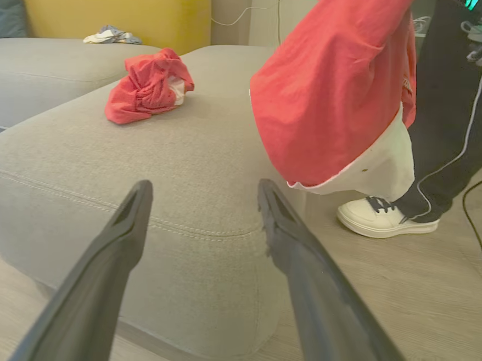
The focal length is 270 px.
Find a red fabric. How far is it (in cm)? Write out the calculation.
Pixel: (142, 96)
Edge pixels: (108, 99), (187, 70)
Span in pixels = sqrt((187 - 108)^2 + (99 - 70)^2) = 84 px
Physical span: about 14.2 cm
Depth = focal length * physical span / span in pixels = 270 * 14.2 / 84 = 45.6 cm
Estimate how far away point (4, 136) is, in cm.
45.6
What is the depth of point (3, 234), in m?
0.437
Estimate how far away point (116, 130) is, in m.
0.438
